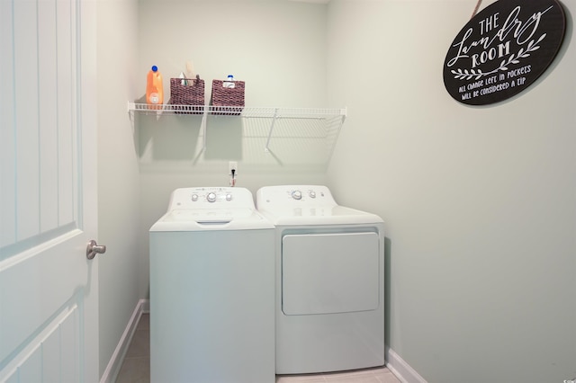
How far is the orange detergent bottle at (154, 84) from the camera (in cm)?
224.8
